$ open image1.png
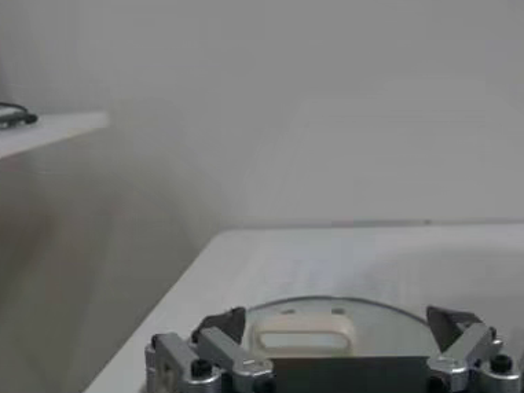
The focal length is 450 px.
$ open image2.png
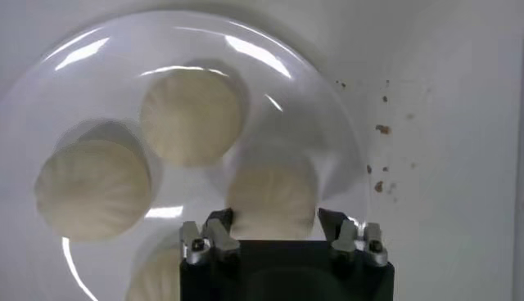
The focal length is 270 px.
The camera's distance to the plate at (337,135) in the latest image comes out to 23.4 centimetres.
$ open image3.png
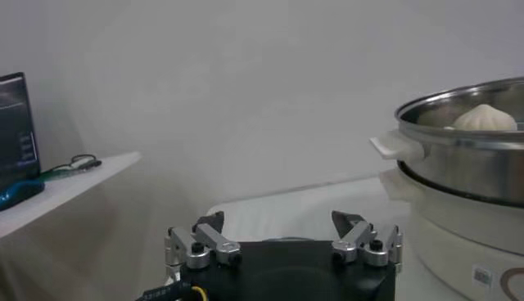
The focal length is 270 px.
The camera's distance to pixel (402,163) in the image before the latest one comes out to 26.0 centimetres.
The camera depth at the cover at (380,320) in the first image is 44.8 centimetres.
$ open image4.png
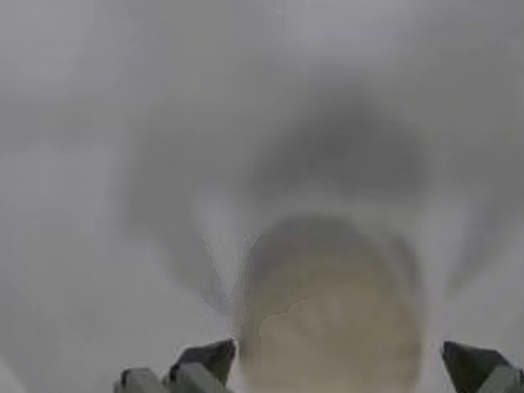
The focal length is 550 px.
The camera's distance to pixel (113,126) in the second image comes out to 22.7 centimetres.
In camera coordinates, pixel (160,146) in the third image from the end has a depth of 21.7 centimetres.
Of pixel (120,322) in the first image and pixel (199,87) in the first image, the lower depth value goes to pixel (199,87) in the first image.
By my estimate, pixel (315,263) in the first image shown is 59.7 centimetres from the camera.
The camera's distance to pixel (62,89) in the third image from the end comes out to 21.3 centimetres.
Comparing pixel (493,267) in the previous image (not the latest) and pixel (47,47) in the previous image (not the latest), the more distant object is pixel (47,47) in the previous image (not the latest).
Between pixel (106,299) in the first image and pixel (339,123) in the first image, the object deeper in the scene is pixel (106,299) in the first image.
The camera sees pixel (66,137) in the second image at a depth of 22.0 centimetres.
